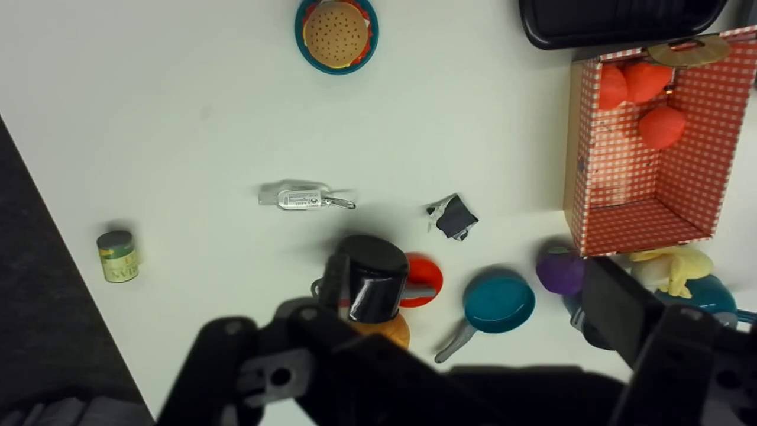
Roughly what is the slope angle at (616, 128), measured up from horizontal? 1 degree
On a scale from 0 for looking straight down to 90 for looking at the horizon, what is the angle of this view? 29 degrees
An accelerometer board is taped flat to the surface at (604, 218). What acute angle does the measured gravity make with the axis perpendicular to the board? 80 degrees
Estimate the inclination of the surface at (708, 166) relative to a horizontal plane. 84 degrees
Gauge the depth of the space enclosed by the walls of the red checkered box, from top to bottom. 0.10 m
